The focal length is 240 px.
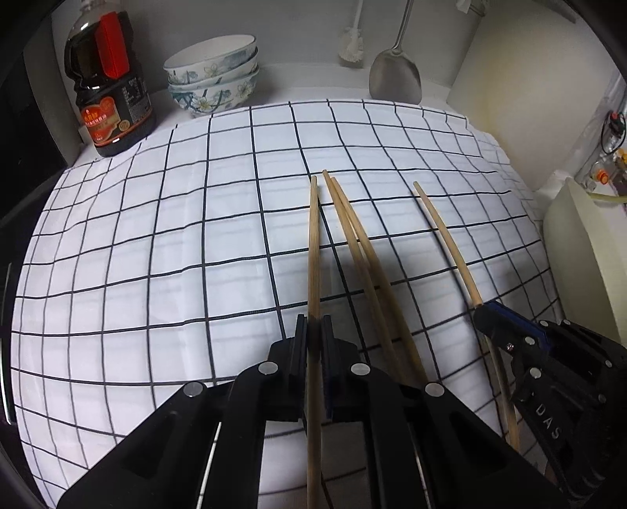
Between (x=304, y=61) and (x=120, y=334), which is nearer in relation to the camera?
(x=120, y=334)

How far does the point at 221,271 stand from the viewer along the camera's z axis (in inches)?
6.16

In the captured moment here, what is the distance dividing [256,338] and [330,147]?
0.20m

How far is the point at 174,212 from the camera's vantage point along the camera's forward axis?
0.18 meters

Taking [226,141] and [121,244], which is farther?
[226,141]

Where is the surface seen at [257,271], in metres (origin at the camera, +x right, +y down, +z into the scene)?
(-0.038, 0.006, 0.160)

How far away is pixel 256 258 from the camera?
164 mm

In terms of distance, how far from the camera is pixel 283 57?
0.27m

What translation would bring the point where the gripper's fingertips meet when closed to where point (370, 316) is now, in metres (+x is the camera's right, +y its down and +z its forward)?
(0.038, 0.001, 0.022)

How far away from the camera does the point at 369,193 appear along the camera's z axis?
20.5cm

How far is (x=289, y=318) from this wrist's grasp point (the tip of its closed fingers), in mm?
22

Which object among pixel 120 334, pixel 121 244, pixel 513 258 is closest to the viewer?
pixel 120 334

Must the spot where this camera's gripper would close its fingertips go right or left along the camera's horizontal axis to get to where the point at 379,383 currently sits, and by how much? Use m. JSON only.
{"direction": "right", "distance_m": 0.022}

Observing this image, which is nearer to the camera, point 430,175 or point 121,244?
point 121,244

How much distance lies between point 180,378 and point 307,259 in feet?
0.39

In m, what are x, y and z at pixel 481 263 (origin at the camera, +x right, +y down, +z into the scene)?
(0.156, 0.002, 0.184)

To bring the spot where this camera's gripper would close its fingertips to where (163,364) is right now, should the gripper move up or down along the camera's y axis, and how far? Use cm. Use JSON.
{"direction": "down", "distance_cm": 3.1}

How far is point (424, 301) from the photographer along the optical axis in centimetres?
16.1

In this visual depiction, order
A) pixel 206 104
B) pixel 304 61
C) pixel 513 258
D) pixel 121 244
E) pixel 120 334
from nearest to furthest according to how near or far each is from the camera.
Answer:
pixel 120 334 < pixel 121 244 < pixel 513 258 < pixel 206 104 < pixel 304 61

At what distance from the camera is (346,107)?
249mm

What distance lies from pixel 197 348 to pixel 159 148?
0.707 ft

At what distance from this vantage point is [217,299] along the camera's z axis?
147mm

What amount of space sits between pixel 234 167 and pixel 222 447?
8.47 inches

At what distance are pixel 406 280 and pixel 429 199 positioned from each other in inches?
3.68

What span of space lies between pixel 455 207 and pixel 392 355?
16.7 cm

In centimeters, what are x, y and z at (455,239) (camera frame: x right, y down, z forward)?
(13.0, -2.1, 19.2)

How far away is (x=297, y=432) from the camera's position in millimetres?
113
